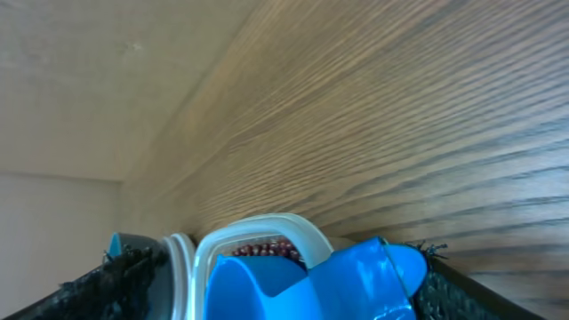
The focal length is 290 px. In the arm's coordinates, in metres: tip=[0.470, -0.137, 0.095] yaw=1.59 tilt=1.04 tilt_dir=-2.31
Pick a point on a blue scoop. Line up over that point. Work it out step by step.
Blue scoop: at (358, 287)
Where the gripper would land: (333, 258)
Error right in the image ≈ 0.012 m
Error up in the image ≈ -0.008 m
Image right, in the arm's axes = (cos(yaw), sin(yaw)) = (cos(1.59), sin(1.59)) = (-0.019, 1.000)
Image up, in the arm's axes = (-sin(yaw), cos(yaw)) = (-1.000, -0.019)
Move = error right × image right + error up × image up = 0.012 × (-0.019, 1.000) + (-0.008) × (-1.000, -0.019) = (0.008, 0.012) m
Goal = tip + move = (0.470, -0.137) + (0.008, 0.012) = (0.478, -0.125) m
Length of the move = √(0.008² + 0.012²) = 0.014 m
Lined up already (within 0.02 m)? 0.014 < 0.02, so yes
